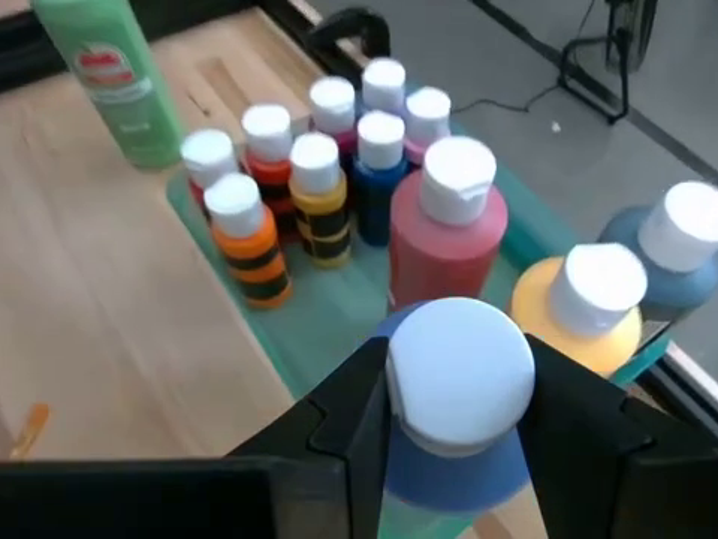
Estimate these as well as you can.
What distance separates the point at (418,202) from the camera? Roughly 7.6 inches.
Camera-to-point at (513,466) range? Roughly 4.0 inches.
The point at (401,208) is less than 10 inches from camera, true? Yep.
